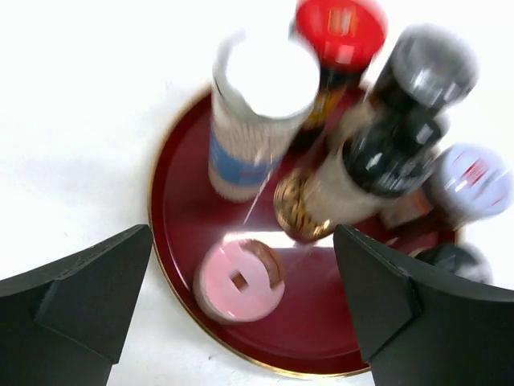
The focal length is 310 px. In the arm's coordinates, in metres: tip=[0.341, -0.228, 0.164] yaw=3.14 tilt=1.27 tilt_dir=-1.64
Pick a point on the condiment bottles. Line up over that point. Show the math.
Condiment bottles: pixel (257, 121)
Where the gripper would land: (230, 249)
Error right in the picture ≈ 0.009 m
Error up in the picture ≈ 0.062 m
Picture right, in the arm's axes = (cos(yaw), sin(yaw)) = (cos(3.14), sin(3.14)) = (-1.000, 0.002)
Picture up, in the arm's axes = (-sin(yaw), cos(yaw)) = (-0.002, -1.000)
Move = error right · picture right + error up · picture up = 0.009 · (-1.000, 0.002) + 0.062 · (-0.002, -1.000) = (-0.009, -0.062) m
Target = tip + move = (0.341, -0.228) + (-0.009, -0.062) = (0.332, -0.290) m
Length of the move = √((-0.009)² + (-0.062)²) = 0.063 m
Already lined up (within 0.02 m)? 0.063 ≥ 0.02, so no
